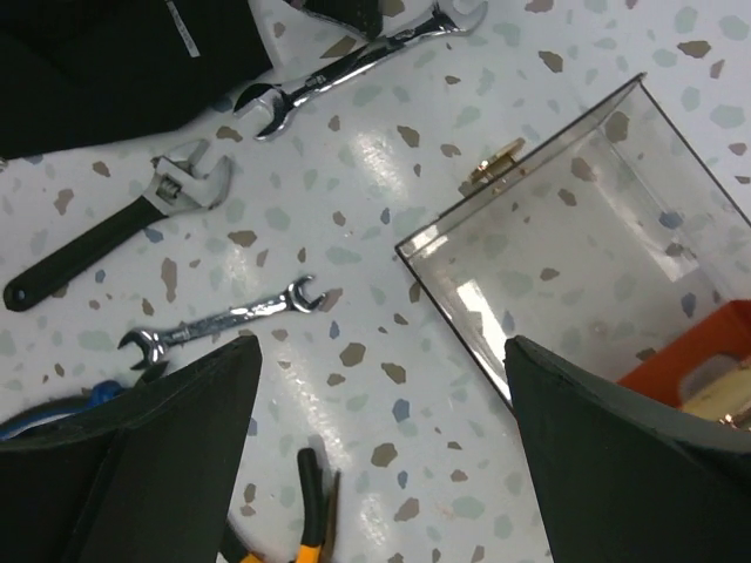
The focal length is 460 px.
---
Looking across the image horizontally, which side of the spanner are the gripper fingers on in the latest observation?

right

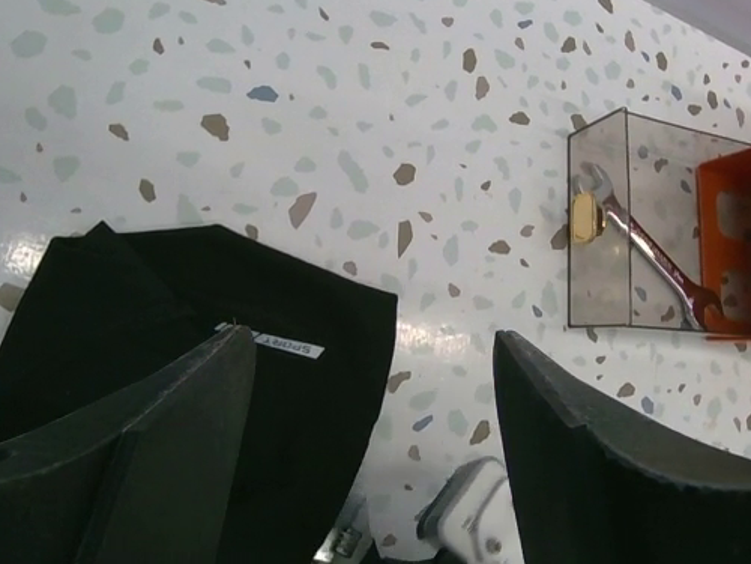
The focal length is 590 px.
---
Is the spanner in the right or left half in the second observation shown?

right

